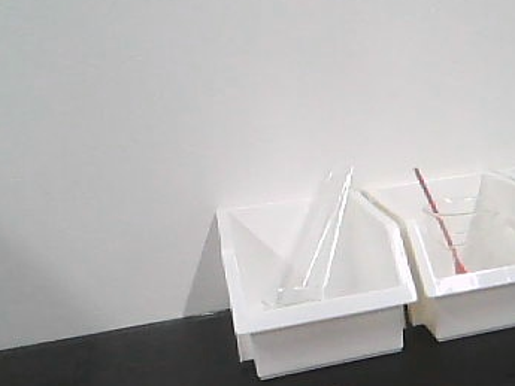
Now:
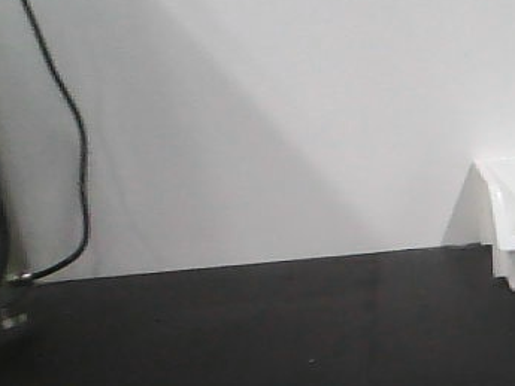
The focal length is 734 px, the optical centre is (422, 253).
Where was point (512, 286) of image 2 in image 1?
[260, 374]
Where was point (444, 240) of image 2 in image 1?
[187, 309]
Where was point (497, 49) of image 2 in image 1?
[233, 77]
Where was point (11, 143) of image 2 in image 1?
out of view
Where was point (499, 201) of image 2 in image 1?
[233, 269]
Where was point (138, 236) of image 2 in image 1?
out of view
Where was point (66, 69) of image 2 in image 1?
out of view
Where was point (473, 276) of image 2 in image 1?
[216, 360]
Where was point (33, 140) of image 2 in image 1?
out of view
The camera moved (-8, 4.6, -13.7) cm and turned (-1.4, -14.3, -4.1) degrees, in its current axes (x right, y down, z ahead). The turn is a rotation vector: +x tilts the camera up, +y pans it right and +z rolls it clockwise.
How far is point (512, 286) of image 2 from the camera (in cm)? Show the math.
In image 1: (260, 374)
Lens distortion: small
Corrected for the turn = (260, 374) rotated by (1.4, 14.3, 4.1) degrees = (439, 348)
Disparity in x = 439 - 512 = -73 px
Pixels from centre = 439 - 422 = 17 px
Depth = (focal length × move right - pixels from centre × move ahead) / disparity = (734 × (-8) - 17 × (-13.7)) / (-73) = (-5872 - (-232.9)) / (-73) = -5639.1 / (-73) = 77.2 cm
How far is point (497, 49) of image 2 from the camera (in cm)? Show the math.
In image 1: (233, 77)
Lens distortion: small
Corrected for the turn = (233, 77) rotated by (1.4, 14.3, 4.1) degrees = (433, 57)
Disparity in x = 433 - 497 = -64 px
Pixels from centre = 433 - 422 = 11 px
Depth = (focal length × move right - pixels from centre × move ahead) / disparity = (734 × (-8) - 11 × (-13.7)) / (-64) = (-5872 - (-150.7)) / (-64) = -5721.3 / (-64) = 89.4 cm
